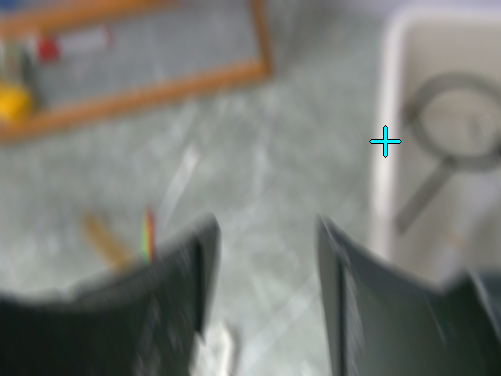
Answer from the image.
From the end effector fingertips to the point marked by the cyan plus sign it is 137 millimeters.
